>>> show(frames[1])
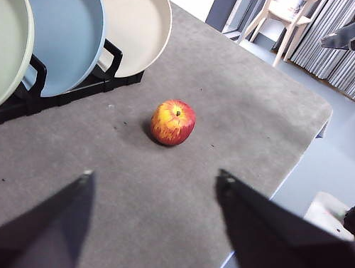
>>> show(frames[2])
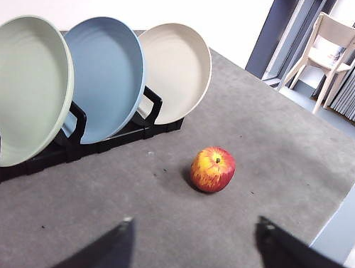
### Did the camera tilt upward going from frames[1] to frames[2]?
yes

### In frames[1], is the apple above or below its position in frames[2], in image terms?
above

